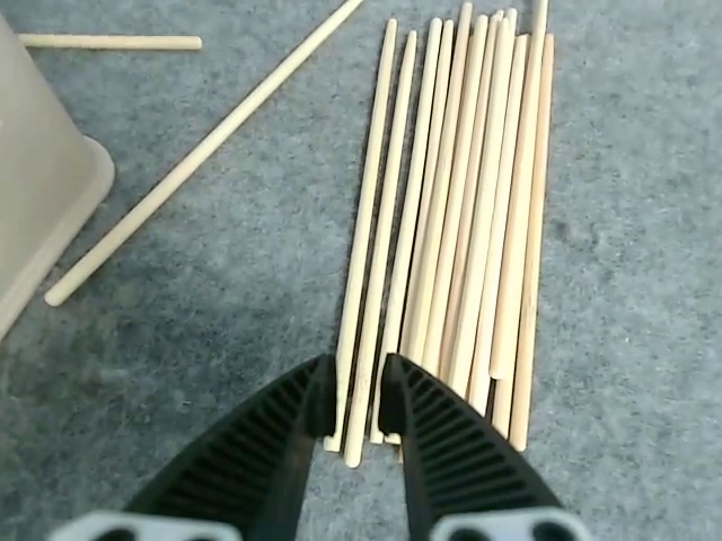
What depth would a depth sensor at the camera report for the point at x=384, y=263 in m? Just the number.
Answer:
0.189
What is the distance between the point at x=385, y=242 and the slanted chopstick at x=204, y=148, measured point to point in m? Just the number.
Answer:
0.080
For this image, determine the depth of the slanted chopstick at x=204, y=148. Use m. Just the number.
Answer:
0.198
